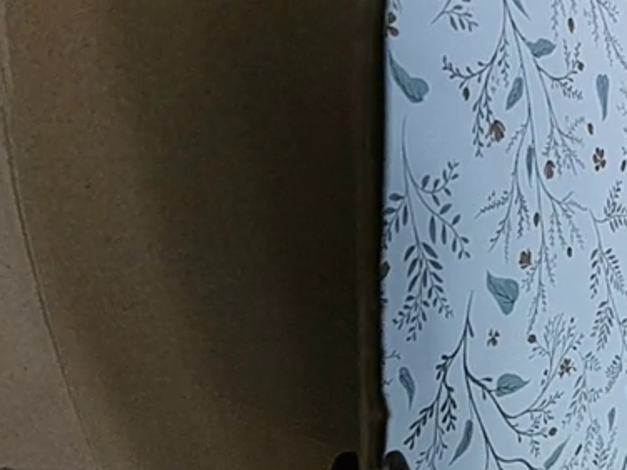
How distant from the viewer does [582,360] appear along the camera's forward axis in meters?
0.363

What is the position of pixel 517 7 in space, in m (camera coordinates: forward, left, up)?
(0.289, -0.115, 0.128)

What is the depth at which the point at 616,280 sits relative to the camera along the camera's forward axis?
376mm

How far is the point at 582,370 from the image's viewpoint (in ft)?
1.194

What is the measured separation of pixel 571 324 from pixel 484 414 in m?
0.092

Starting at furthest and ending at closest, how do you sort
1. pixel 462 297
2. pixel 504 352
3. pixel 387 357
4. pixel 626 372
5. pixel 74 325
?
pixel 626 372 > pixel 504 352 > pixel 462 297 > pixel 387 357 > pixel 74 325

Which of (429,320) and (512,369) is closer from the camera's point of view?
(429,320)

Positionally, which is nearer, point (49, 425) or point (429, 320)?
point (49, 425)

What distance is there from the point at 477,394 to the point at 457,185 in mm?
120

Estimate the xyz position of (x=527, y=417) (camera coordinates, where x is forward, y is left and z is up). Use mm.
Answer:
(334, -134, -119)

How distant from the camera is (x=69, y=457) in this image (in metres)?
0.170

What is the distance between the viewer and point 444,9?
26.1 cm

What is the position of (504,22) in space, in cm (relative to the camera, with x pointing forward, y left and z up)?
(28.4, -10.4, 11.6)

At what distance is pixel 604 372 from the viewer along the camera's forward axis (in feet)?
1.254

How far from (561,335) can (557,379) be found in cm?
3.1

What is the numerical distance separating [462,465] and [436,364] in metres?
0.076

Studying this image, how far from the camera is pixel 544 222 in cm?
31.9

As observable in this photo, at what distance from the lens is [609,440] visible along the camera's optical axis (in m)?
0.405

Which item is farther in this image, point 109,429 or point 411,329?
point 411,329

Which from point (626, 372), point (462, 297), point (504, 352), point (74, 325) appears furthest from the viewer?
point (626, 372)

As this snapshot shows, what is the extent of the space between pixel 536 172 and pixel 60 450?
0.277 meters

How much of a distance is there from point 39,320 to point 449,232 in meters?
0.194

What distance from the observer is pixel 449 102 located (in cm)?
26.8
